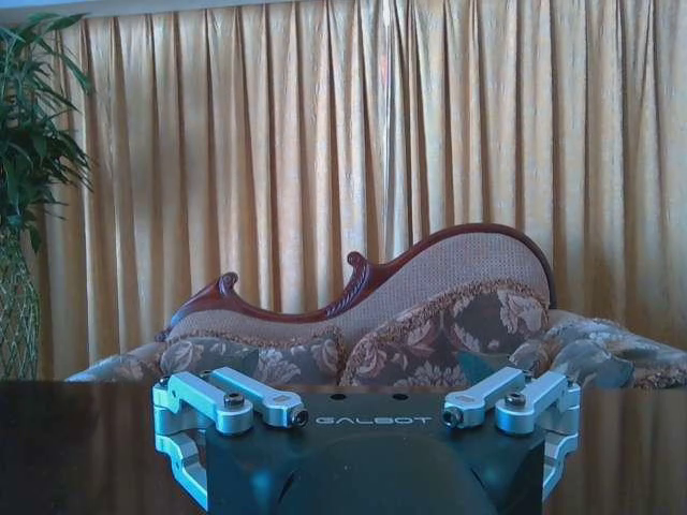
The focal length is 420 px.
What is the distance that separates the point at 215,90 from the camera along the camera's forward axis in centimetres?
235.6

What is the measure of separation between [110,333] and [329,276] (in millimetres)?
1348

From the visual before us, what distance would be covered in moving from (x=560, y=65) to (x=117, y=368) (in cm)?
251.0

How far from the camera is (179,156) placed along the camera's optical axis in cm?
239.4

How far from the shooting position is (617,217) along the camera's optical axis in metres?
2.171

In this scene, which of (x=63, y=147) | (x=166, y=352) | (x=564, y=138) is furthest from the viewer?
(x=564, y=138)

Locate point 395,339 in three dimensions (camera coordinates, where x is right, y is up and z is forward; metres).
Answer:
(0.200, -0.281, 1.494)

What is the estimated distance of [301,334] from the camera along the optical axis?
5.564ft

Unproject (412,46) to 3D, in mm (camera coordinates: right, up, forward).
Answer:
(397, 1157, 2255)

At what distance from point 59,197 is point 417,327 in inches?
86.92

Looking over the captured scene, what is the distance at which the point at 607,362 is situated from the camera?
35.82 inches

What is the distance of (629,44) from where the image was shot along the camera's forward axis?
2155 millimetres

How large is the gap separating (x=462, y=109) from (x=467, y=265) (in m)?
1.028

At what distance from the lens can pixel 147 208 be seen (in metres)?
2.427

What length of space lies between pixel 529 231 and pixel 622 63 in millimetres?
980

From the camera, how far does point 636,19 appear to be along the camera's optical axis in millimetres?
2150

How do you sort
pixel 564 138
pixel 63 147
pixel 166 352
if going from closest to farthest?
pixel 166 352 < pixel 63 147 < pixel 564 138

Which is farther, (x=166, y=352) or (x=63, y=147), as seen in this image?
(x=63, y=147)

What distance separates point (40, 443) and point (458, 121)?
2.259 metres

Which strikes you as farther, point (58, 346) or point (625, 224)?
point (58, 346)

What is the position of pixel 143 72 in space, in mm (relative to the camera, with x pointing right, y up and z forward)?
(-1124, 1081, 2388)

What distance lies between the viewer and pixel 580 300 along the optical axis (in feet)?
7.279
